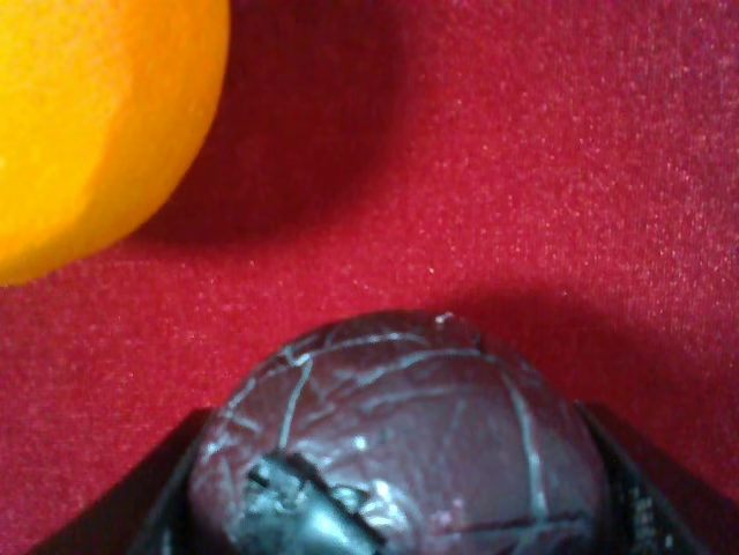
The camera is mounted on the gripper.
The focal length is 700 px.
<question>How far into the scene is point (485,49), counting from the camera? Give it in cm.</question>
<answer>approx. 13.5 cm</answer>
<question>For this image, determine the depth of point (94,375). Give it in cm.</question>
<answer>approx. 15.0 cm</answer>
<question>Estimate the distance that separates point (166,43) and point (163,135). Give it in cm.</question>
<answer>approx. 1.2 cm</answer>
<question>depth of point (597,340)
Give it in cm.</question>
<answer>approx. 14.9 cm</answer>
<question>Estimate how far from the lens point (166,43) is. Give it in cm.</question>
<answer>approx. 8.3 cm</answer>
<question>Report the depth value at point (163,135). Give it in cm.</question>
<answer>approx. 9.0 cm</answer>
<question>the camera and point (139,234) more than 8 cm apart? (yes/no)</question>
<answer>yes</answer>
